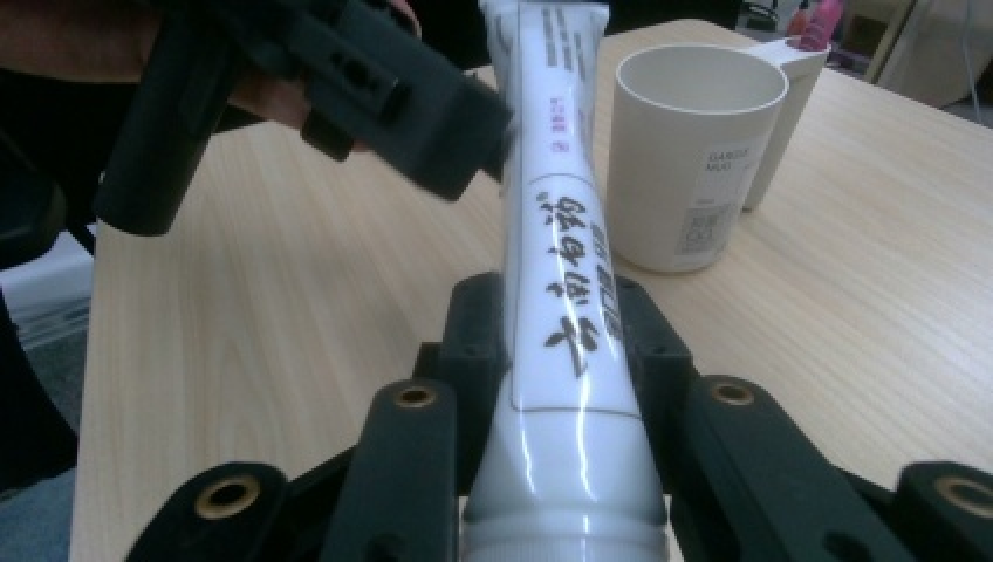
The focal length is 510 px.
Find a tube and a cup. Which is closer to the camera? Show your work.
Tube: pixel (567, 488), depth ≈ 6.5 cm
Cup: pixel (701, 94), depth ≈ 26.1 cm
Compare the depths: 6.5 < 26.1
Answer: tube
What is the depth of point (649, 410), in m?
0.08
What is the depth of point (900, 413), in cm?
21.2
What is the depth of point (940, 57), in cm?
130.2
